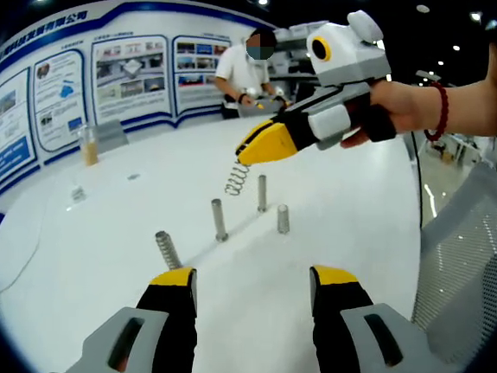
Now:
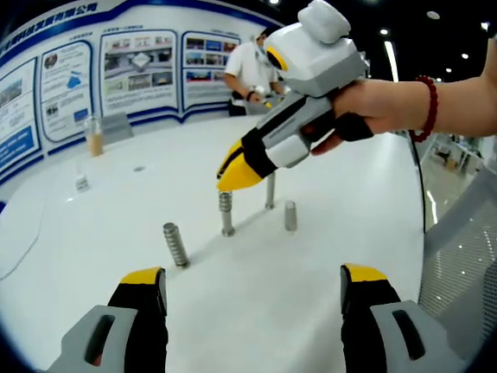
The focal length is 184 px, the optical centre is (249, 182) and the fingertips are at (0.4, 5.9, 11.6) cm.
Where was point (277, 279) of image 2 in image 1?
[270, 282]
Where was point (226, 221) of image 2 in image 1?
[219, 226]
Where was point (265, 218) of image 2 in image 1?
[258, 222]
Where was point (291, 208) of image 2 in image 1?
[284, 210]
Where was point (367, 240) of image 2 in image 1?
[362, 238]
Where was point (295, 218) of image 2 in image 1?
[287, 221]
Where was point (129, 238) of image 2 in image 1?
[126, 247]
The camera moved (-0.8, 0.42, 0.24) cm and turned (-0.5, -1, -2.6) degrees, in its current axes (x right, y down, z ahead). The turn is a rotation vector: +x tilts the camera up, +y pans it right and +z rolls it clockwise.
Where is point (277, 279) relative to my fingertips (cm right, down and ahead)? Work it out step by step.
In image 1: (270, 282)
Lens distortion: too large to triangulate
Depth by eye ≈ 16.9 cm
Right of the camera ≈ 2.8 cm
Down from the camera ≈ 9.9 cm
From the fingertips = (right, down, depth) − fingertips = (2.8, 9.9, 16.9) − (0.4, 5.9, 11.6) = (2.4, 4.0, 5.3) cm
If I closed now, would that point be between the fingertips? no
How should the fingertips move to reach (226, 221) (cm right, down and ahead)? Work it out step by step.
In image 1: (219, 226)
Lens distortion: small
With the camera's turn undone = (219, 226) rotated by (0.5, 1, 2.6) degrees = (220, 223)
Parallax in x = 220 − 226 = -6 px, too small to triangulate
Depth by eye ≈ 21.8 cm
Right of the camera ≈ -2.9 cm
Down from the camera ≈ 4.6 cm
From the fingertips = (right, down, depth) − fingertips = (-2.9, 4.6, 21.8) − (0.4, 5.9, 11.6) = (-3.3, -1.3, 10.2) cm
If I closed now, would that point be between the fingertips? no
